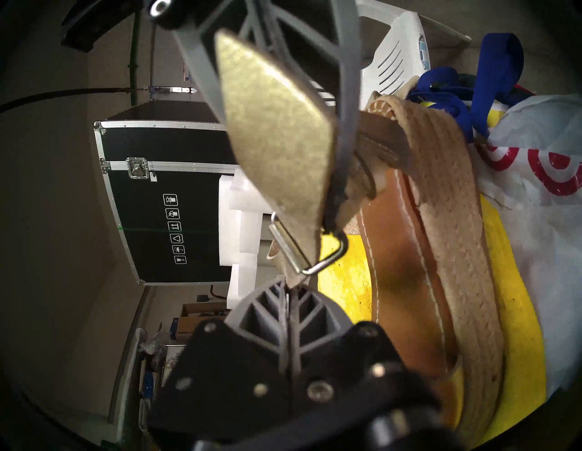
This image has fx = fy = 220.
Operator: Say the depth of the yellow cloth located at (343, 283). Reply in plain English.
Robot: Approximately 27 cm.
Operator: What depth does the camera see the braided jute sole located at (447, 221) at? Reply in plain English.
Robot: 10 cm from the camera.
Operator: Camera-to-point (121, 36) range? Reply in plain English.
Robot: Looks like 188 cm.
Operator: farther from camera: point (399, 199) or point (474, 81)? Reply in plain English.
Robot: The more distant is point (474, 81).
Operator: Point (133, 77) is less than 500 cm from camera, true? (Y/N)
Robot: Y
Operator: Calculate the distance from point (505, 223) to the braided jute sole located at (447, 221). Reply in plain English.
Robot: About 5 cm apart.
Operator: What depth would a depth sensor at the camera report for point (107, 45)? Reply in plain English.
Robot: Roughly 187 cm from the viewpoint.
